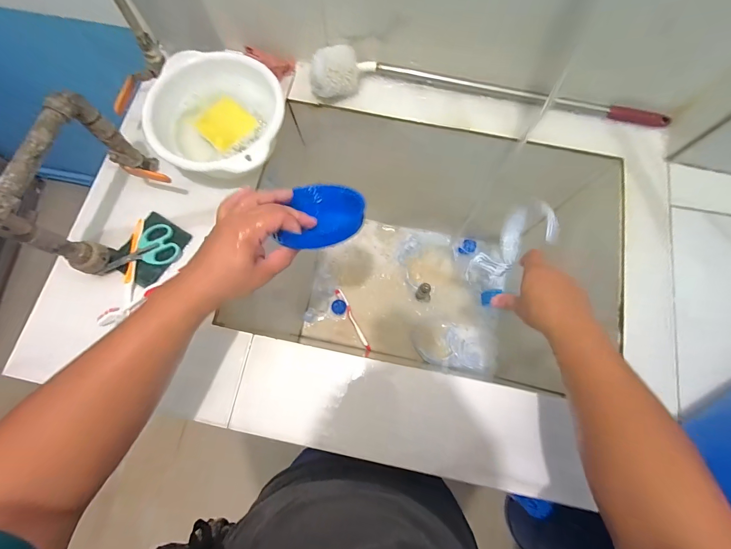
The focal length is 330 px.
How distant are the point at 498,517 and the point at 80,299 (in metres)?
1.343

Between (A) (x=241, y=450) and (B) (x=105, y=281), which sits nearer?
(B) (x=105, y=281)

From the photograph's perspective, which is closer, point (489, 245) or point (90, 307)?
point (90, 307)

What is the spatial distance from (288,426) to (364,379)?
0.128 m

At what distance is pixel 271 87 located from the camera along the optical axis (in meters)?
0.489

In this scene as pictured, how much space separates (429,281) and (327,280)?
286 millimetres

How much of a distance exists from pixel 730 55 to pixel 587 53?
17.0cm

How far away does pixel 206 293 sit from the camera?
331 millimetres

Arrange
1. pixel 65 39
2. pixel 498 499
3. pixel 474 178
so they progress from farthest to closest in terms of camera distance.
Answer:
pixel 65 39 > pixel 498 499 > pixel 474 178

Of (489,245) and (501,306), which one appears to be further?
(489,245)

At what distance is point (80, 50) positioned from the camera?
1366mm

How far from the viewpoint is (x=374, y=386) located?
508 millimetres

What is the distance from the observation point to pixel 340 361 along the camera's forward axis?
50.2 centimetres

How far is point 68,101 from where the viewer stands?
0.397m

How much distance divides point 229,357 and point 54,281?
0.305 meters

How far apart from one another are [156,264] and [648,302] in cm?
72.9

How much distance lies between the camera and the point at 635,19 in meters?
0.478

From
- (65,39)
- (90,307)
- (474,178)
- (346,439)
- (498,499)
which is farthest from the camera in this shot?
(65,39)

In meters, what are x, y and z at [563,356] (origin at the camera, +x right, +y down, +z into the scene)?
(0.216, 0.090, 0.360)

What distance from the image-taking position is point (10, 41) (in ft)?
3.824

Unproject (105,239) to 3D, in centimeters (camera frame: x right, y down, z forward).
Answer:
(-40.7, -5.5, 51.5)

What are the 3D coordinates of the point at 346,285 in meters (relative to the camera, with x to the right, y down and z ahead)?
(-0.054, 0.030, 0.916)

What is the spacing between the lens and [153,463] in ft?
4.233
